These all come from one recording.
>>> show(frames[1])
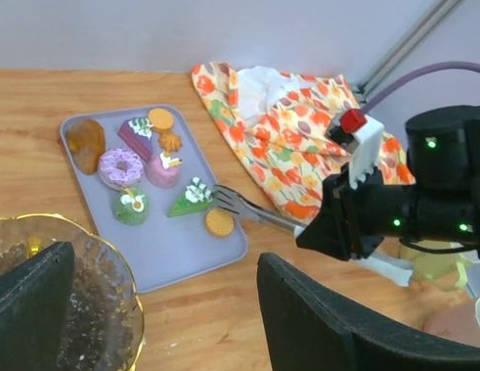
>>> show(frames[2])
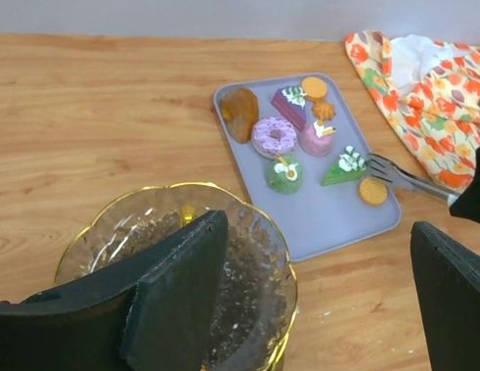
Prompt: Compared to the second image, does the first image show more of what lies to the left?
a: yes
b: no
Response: b

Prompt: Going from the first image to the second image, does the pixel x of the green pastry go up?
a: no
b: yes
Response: b

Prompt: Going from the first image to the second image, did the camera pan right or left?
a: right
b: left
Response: b

